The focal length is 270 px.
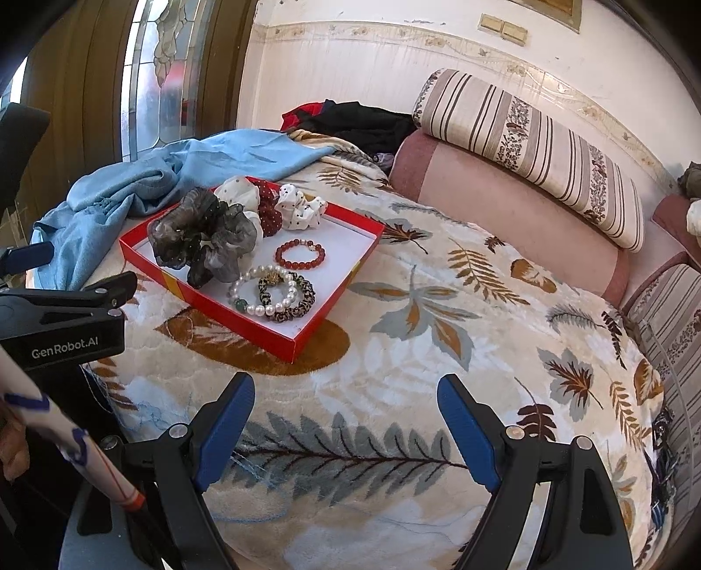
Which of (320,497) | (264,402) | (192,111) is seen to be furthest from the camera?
(192,111)

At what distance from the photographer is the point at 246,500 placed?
0.132 metres

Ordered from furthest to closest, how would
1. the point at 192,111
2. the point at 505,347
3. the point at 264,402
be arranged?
the point at 192,111 → the point at 505,347 → the point at 264,402

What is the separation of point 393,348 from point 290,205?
0.760ft

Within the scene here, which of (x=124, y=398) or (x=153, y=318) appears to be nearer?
(x=124, y=398)

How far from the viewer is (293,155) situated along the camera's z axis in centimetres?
59.7

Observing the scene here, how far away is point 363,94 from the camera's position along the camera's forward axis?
0.806 meters

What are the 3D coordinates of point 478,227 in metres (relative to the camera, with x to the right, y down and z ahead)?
(0.339, -0.192, 0.611)

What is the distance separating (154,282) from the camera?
9.34 inches

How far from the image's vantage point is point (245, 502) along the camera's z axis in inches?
5.13

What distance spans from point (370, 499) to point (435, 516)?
0.171ft

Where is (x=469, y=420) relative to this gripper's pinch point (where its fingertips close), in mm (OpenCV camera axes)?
(42, 5, -48)

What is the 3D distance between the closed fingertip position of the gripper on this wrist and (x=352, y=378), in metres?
0.096

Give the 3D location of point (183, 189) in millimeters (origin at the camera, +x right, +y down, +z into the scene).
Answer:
(-260, -182, 346)

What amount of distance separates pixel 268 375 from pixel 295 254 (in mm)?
165

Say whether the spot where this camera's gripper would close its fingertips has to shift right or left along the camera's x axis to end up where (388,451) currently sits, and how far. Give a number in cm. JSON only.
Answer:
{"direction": "right", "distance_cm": 3.1}

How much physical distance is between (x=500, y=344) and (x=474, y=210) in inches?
17.62

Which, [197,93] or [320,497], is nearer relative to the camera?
[320,497]

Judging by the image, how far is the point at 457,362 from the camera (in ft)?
0.865

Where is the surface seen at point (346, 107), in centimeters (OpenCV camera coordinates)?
(0.1, -66.9, 74.7)

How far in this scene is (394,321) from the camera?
289 mm

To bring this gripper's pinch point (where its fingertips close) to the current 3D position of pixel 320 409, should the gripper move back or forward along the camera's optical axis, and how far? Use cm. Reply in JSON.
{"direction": "forward", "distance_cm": 6.4}

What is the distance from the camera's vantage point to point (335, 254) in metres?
0.342

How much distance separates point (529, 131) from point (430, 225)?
1.374 ft

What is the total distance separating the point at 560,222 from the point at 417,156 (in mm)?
428

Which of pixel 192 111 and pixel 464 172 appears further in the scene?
pixel 192 111

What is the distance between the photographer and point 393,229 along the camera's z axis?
0.459 m
